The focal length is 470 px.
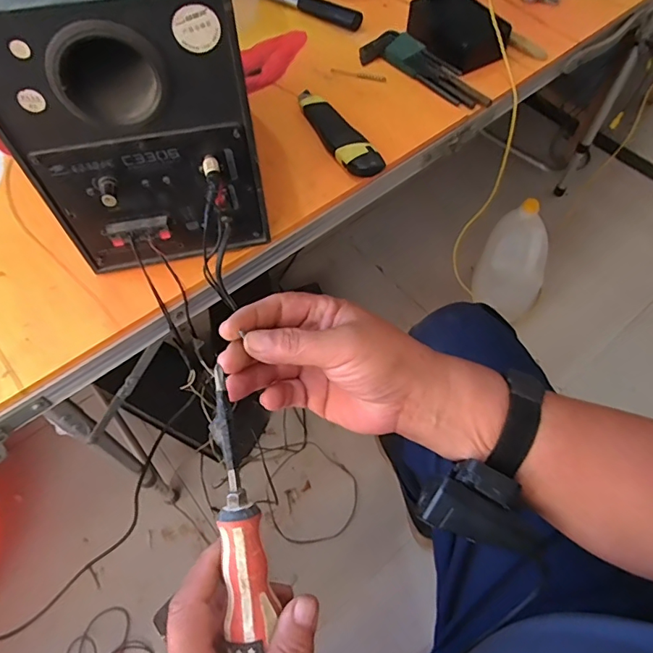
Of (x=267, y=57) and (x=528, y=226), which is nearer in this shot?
(x=267, y=57)

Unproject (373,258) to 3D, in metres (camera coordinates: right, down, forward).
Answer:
(0.109, -0.157, 1.083)

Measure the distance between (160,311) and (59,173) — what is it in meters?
0.14

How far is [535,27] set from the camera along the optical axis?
0.62 meters

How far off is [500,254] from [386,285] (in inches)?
10.60

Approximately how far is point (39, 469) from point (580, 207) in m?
1.32

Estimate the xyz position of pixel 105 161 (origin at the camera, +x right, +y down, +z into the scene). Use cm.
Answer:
(-16.0, -11.9, 34.3)

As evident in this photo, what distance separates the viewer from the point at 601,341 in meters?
0.97

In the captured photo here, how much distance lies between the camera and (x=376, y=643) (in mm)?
746

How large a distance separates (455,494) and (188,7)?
1.075 feet

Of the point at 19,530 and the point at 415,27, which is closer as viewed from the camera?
the point at 415,27

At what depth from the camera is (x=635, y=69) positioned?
918 mm

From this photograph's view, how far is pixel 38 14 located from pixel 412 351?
28.4 centimetres

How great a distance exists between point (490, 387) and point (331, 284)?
0.81m

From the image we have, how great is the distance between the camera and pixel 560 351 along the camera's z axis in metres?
0.97

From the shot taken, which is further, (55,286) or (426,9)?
(426,9)

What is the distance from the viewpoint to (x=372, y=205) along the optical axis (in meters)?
1.05

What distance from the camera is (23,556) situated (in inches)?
32.14

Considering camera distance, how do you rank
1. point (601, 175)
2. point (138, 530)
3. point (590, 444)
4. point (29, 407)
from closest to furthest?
1. point (590, 444)
2. point (29, 407)
3. point (138, 530)
4. point (601, 175)

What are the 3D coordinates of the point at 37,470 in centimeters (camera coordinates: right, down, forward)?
(-52.9, 26.4, 86.4)

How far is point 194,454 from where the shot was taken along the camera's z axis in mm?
885

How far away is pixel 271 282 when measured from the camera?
1.07 metres

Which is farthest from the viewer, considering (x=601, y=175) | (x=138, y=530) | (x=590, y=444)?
(x=601, y=175)
